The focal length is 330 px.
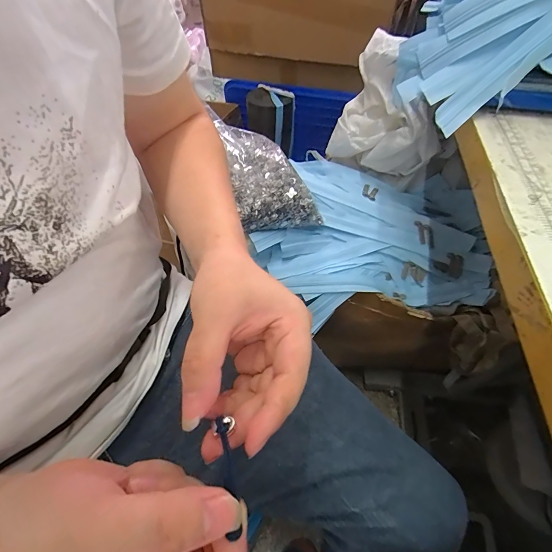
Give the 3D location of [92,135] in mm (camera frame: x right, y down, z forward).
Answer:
(-123, -94, 220)

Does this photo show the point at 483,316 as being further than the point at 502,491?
No

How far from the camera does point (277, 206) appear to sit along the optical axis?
20.57 inches

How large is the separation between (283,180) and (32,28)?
0.387 m

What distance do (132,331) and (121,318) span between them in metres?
0.018

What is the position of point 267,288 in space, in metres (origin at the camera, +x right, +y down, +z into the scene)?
(-0.006, 0.008, 0.217)

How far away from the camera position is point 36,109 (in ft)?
0.604

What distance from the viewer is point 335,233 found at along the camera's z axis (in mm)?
584

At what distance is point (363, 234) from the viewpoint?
1.879ft

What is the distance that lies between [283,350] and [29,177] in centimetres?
17.9

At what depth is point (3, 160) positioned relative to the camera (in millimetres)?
180

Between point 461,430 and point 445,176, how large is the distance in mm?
625

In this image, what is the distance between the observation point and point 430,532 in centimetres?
32.5

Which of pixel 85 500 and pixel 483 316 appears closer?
pixel 85 500

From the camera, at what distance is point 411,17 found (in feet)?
3.443

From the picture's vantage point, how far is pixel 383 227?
0.568 m

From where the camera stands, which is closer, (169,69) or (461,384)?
(169,69)

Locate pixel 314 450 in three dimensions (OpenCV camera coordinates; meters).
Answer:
(0.039, 0.175, 0.329)

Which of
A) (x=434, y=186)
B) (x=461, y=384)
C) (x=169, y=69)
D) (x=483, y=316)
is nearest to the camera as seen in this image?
(x=169, y=69)

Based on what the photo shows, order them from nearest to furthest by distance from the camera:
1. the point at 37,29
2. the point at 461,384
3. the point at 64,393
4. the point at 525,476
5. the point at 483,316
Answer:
the point at 37,29, the point at 64,393, the point at 483,316, the point at 525,476, the point at 461,384

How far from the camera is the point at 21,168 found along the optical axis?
18.7cm

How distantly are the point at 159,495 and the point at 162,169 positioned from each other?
0.293m

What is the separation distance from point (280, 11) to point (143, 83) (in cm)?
78.9
